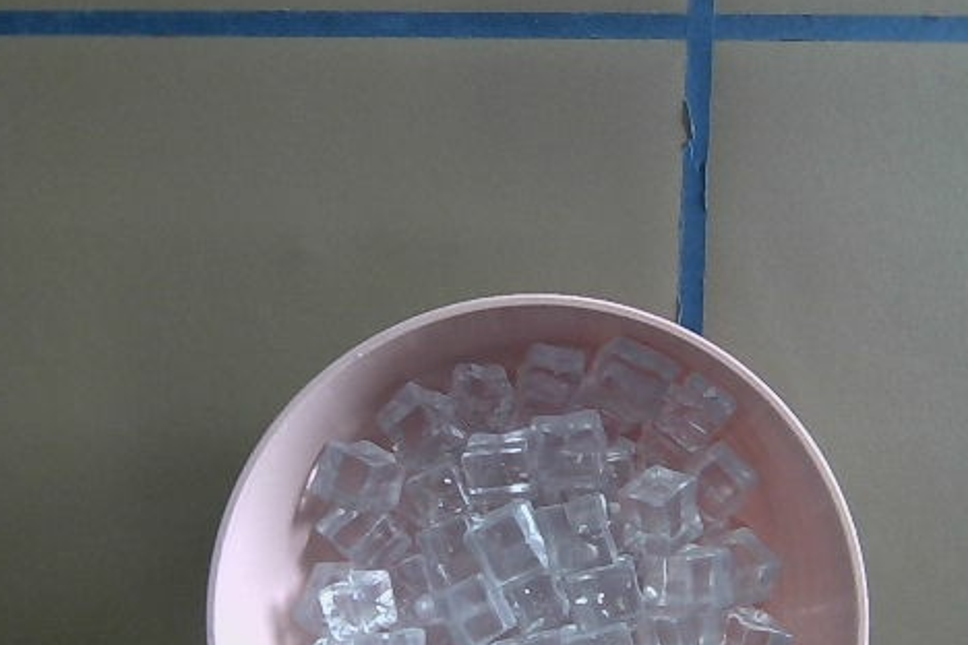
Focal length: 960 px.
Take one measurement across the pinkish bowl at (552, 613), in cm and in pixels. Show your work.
Physical span ≈ 20.2 cm
Edge pixels: (207, 613), (867, 613)
Span in the image = 867 − 207 = 660 px
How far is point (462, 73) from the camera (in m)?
0.381
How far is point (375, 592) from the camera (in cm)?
32.9
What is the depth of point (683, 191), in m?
0.381
